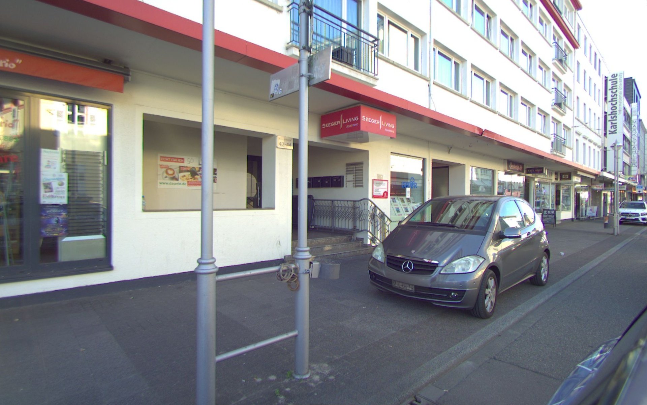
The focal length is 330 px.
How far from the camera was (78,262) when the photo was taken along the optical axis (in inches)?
187

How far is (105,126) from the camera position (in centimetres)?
507

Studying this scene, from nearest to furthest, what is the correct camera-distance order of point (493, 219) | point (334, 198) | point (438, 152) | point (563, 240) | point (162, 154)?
point (493, 219) → point (162, 154) → point (334, 198) → point (438, 152) → point (563, 240)

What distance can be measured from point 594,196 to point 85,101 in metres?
37.5

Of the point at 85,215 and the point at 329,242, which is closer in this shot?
the point at 85,215

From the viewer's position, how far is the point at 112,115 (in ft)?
16.4

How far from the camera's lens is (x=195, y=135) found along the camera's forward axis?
7871 mm

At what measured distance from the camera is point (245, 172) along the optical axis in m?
8.76

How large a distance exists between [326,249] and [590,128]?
3218 centimetres

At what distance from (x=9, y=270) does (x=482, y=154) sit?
14724mm

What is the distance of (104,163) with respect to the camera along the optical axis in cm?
507

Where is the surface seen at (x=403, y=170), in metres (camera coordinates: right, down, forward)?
(3.92, -1.27, 15.63)

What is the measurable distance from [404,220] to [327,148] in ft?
16.9

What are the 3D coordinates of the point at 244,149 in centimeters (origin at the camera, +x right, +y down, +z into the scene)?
(-236, -151, 1055)

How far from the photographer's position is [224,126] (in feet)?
20.7

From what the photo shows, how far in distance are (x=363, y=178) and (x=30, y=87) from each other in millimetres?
6866

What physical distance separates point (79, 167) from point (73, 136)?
0.44 meters

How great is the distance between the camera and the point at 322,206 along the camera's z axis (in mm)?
10221

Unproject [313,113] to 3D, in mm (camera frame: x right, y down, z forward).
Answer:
(-51, -678, 2783)

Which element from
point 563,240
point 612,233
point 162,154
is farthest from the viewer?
point 612,233

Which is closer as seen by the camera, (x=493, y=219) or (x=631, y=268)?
(x=493, y=219)

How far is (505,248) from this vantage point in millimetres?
4629
